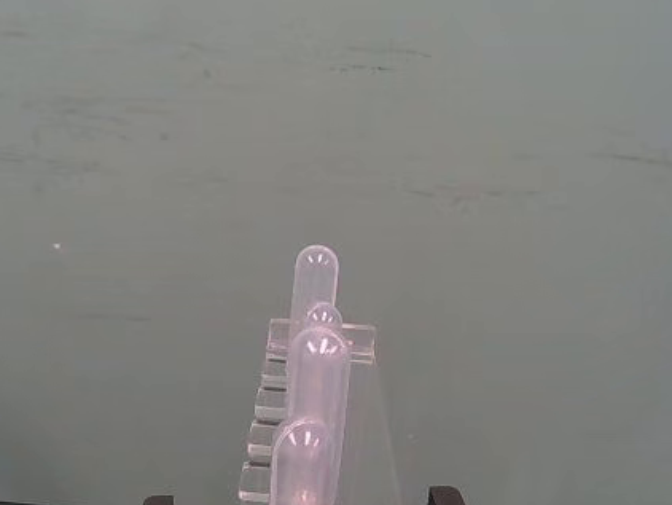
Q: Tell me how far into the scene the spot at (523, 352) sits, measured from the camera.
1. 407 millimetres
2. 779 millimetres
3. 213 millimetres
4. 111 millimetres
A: 2. 779 millimetres
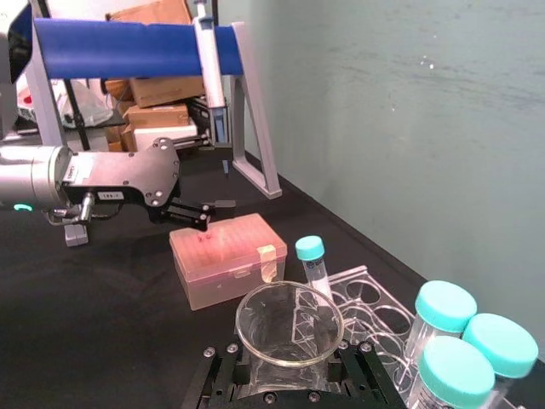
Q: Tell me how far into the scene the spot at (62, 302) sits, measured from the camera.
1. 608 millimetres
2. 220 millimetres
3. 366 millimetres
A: 3. 366 millimetres
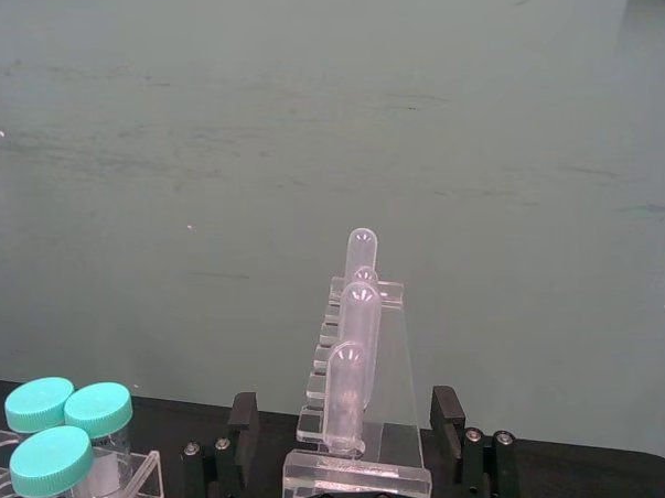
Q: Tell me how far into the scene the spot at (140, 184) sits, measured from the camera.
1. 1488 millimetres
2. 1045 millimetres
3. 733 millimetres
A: 3. 733 millimetres
